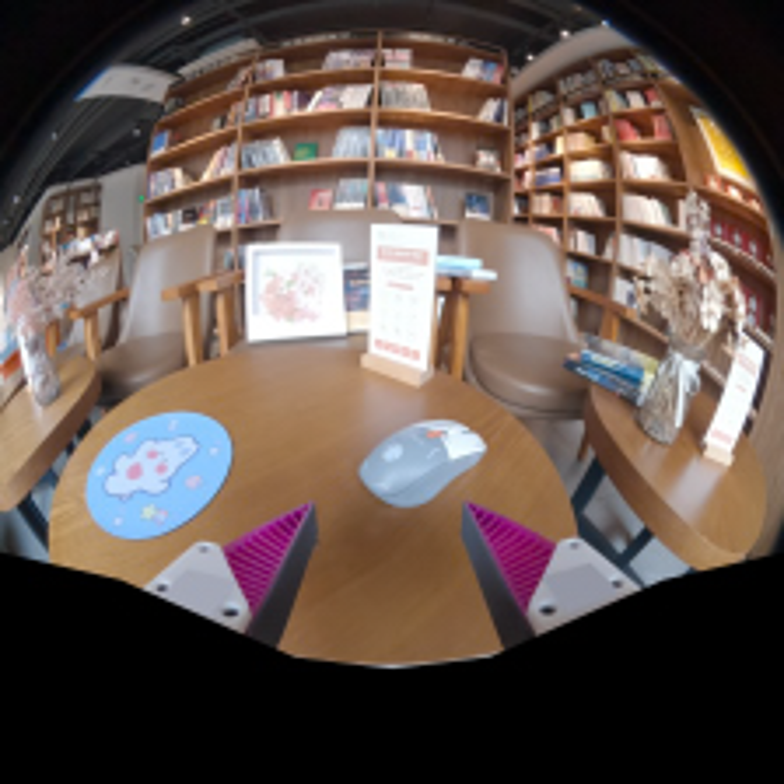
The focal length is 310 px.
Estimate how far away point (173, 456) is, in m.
0.26
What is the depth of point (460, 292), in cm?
72.0
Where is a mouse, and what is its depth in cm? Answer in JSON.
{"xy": [418, 460], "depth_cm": 25.1}
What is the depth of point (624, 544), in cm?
67.7
